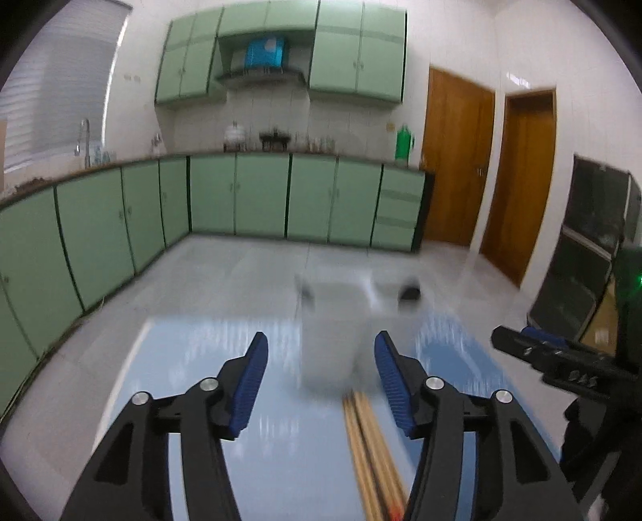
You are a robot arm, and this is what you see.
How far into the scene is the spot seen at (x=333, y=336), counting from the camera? About 0.25 meters.
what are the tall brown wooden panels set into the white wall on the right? they're doors.
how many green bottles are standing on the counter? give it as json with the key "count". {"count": 1}
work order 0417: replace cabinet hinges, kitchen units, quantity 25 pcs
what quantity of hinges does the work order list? 25 pcs
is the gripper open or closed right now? the gripper is open.
